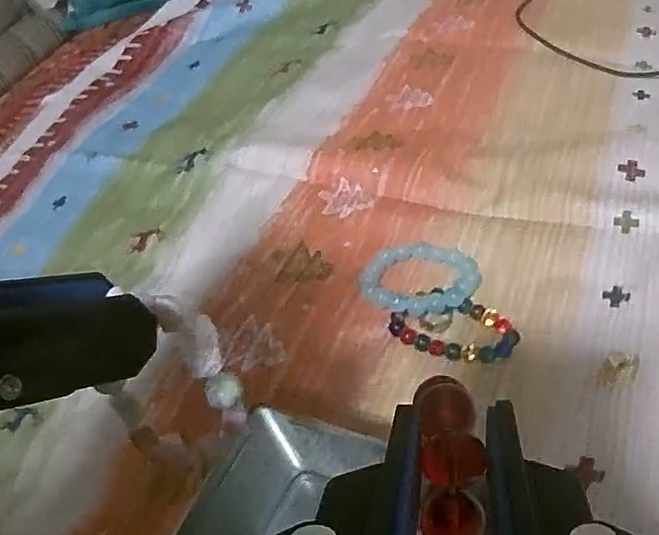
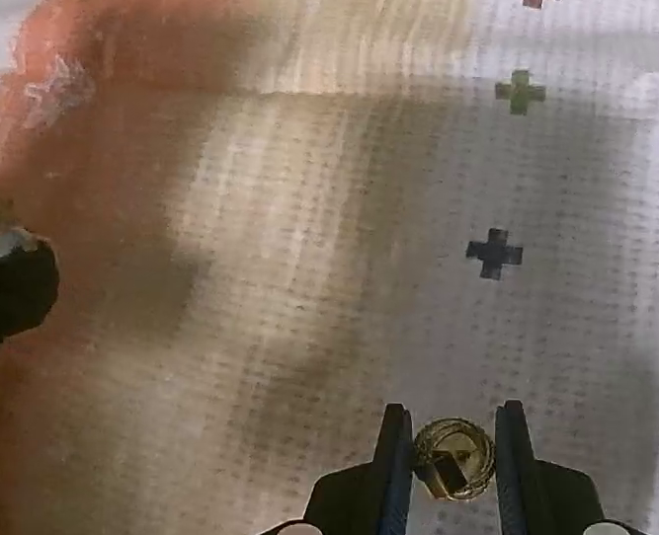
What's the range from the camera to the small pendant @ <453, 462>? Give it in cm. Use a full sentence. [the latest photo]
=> The z-distance from the camera to the small pendant @ <453, 462> is 11.4 cm.
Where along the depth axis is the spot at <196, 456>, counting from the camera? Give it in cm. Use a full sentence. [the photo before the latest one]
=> The camera sees the spot at <196, 456> at a depth of 29.5 cm.
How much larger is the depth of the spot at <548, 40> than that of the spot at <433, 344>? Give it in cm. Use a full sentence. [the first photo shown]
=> How much farther the spot at <548, 40> is than the spot at <433, 344> from the camera: 19.1 cm.
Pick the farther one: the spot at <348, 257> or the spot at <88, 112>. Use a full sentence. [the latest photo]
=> Of the spot at <348, 257> and the spot at <88, 112>, the one farther from the camera is the spot at <88, 112>.
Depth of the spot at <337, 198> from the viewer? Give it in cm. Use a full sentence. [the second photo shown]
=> The distance between the lens and the spot at <337, 198> is 18.8 cm.
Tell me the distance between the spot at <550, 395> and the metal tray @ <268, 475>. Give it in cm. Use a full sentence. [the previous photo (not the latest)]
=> The estimated distance from the metal tray @ <268, 475> to the spot at <550, 395> is 14.5 cm.
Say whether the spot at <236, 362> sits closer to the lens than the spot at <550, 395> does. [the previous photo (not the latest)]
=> Nope.
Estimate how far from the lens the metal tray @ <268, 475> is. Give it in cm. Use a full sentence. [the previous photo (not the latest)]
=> The metal tray @ <268, 475> has a depth from the camera of 25.9 cm.
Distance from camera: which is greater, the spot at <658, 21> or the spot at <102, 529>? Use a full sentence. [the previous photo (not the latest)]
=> Between the spot at <658, 21> and the spot at <102, 529>, the more distant from the lens is the spot at <658, 21>.
